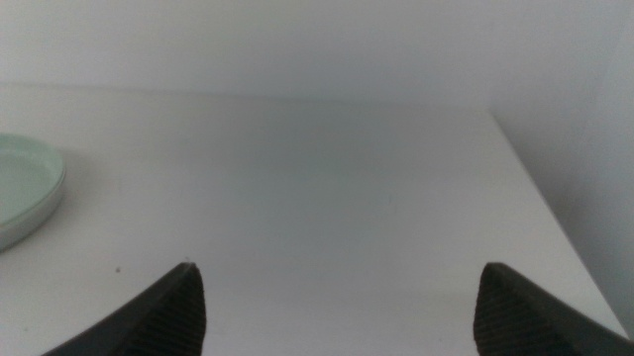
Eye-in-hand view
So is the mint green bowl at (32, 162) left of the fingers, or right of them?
Going by the photo, left.

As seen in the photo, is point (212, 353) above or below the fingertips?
Point (212, 353) appears below the fingertips in the photo.

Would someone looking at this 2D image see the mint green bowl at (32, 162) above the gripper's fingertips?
Yes.

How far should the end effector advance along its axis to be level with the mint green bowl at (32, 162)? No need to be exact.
Close to 12 inches.

